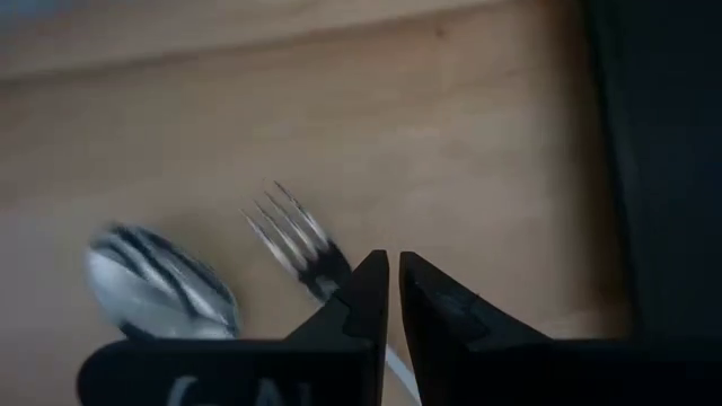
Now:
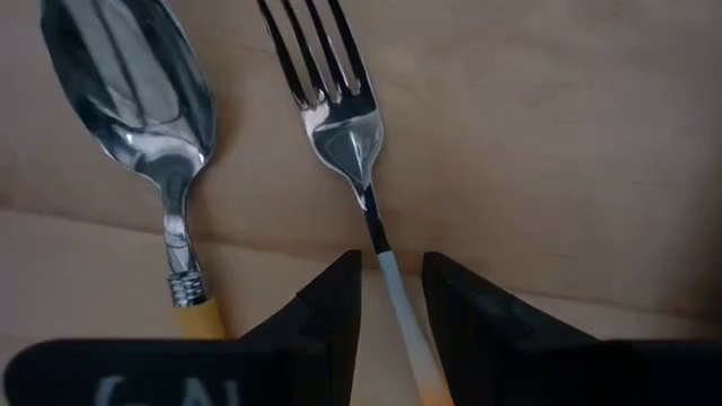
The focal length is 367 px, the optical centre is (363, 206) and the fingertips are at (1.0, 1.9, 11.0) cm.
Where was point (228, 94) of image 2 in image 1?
[236, 286]
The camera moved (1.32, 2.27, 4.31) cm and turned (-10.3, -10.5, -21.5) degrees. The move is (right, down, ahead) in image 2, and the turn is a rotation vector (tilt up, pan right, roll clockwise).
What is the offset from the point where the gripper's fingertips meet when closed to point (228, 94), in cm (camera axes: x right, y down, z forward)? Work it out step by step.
Match in image 1: (236, 286)
Lens distortion: small
Without the rotation = (236, 286) rotated by (10.3, 10.5, 21.5) degrees = (300, 181)
Disparity in y = 181 - 94 = 87 px
Pixels from centre = 181 - 206 = -25 px
Depth = (focal length * move down - pixels from centre * move ahead) / disparity = (367 * 2.27 - (-25) * 4.31) / 87 = (833.09 - (-107.75)) / 87 = 940.84 / 87 = 10.8 cm
Right of the camera = (x - centre x) * depth / focal length = (228 - 363) * 10.8 / 367 = -4.0 cm
Down from the camera = (y - centre y) * depth / focal length = (94 - 206) * 10.8 / 367 = -3.3 cm
Offset = (right, down, depth) - fingertips = (-4.0, -3.3, 10.8) - (1.0, 1.9, 11.0) = (-5.0, -5.2, -0.2) cm
Between the fingers? no
